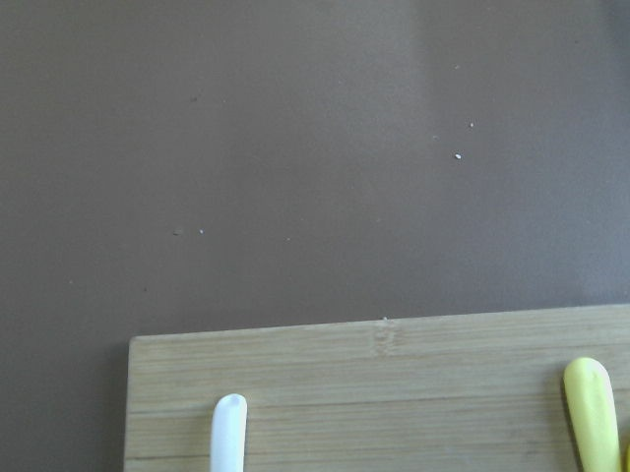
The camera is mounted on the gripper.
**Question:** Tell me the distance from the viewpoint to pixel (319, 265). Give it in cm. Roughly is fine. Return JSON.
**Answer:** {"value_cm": 28}

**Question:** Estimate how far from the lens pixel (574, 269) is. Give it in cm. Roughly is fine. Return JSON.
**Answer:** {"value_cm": 26}

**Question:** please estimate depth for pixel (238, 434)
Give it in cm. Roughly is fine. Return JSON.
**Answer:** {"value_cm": 23}

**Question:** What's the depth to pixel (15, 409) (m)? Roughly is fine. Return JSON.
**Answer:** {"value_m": 0.27}

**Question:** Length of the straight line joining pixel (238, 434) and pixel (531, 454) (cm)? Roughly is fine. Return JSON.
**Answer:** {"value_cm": 14}

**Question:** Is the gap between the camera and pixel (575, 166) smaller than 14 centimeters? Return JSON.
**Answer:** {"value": false}

